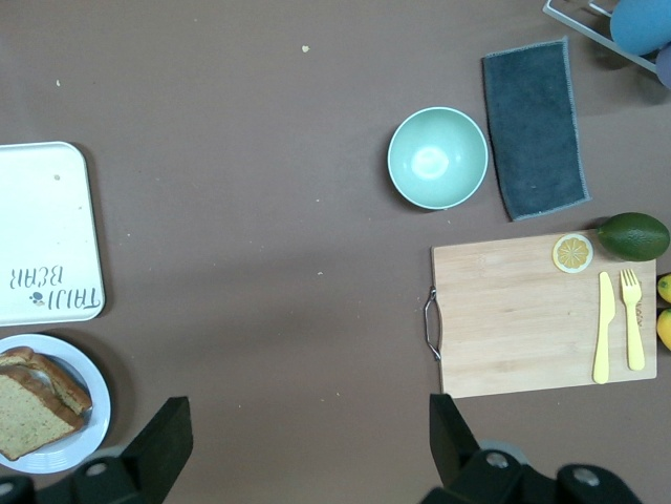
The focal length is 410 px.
how far is the plate at x=101, y=415 from the cutting board at x=536, y=314 in real life
Give it in mm. Roughly is fine. Answer in JSON.
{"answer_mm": 676}
Estimate depth: the cutting board at x=536, y=314. Give it in mm. Roughly is fine. Answer in JSON.
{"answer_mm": 608}
what is distance of the plate at x=101, y=415 to the camera
Give it in mm. Roughly is fine. Answer in JSON.
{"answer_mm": 610}
Would you say the surface at x=328, y=466 sits under 300 mm away from the camera? Answer in JSON.
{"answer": false}
